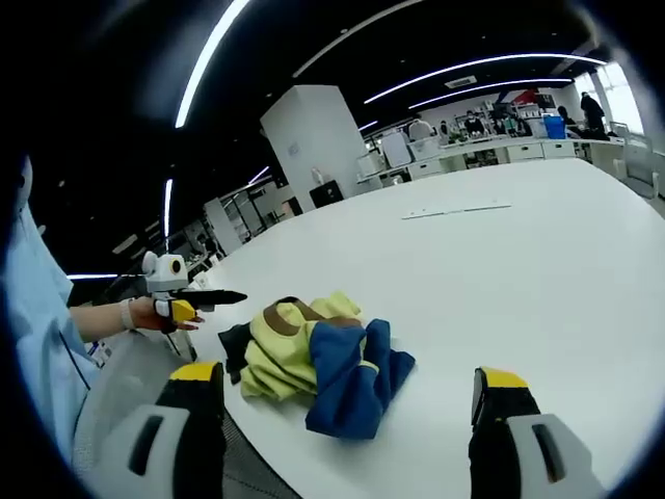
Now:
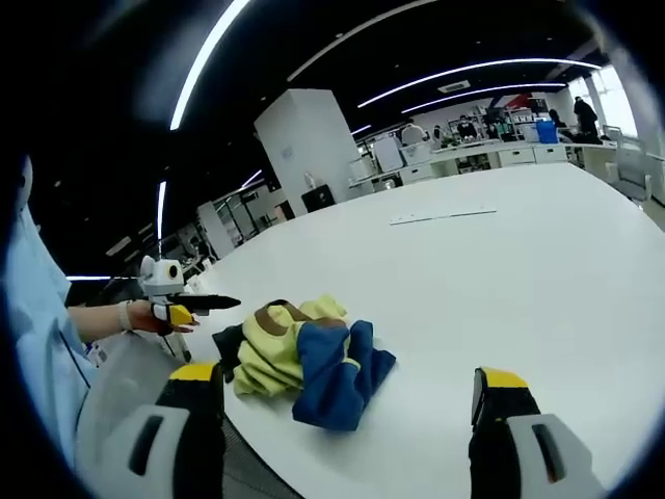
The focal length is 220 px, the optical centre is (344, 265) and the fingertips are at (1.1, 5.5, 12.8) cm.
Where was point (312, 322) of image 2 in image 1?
[325, 321]
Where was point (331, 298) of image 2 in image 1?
[344, 296]
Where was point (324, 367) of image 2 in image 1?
[341, 371]
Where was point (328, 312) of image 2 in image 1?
[342, 310]
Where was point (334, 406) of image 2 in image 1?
[351, 414]
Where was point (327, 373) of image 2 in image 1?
[344, 378]
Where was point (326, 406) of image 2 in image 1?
[343, 414]
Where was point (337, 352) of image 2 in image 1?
[353, 355]
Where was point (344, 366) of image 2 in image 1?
[362, 370]
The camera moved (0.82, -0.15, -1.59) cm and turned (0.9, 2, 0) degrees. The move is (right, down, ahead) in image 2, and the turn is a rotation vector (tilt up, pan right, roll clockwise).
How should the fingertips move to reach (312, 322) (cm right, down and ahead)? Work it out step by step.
In image 1: (325, 321)
Lens distortion: small
Without the rotation = (325, 321) rotated by (-0.9, -2, 0) degrees = (317, 325)
Parallax in x = 317 - 312 = 5 px, too small to triangulate
Depth by eye ≈ 22.4 cm
Right of the camera ≈ -3.4 cm
Down from the camera ≈ 6.1 cm
From the fingertips = (right, down, depth) - fingertips = (-3.4, 6.1, 22.4) - (1.1, 5.5, 12.8) = (-4.5, 0.6, 9.6) cm
Between the fingers? no
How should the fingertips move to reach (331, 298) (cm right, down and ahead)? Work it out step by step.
In image 1: (344, 296)
Lens distortion: small
Without the rotation = (344, 296) rotated by (-0.9, -2, 0) degrees = (336, 300)
Parallax in x = 336 - 331 = 5 px, too small to triangulate
Depth by eye ≈ 30.1 cm
Right of the camera ≈ -1.7 cm
Down from the camera ≈ 4.7 cm
From the fingertips = (right, down, depth) - fingertips = (-1.7, 4.7, 30.1) - (1.1, 5.5, 12.8) = (-2.8, -0.8, 17.3) cm
Between the fingers? no
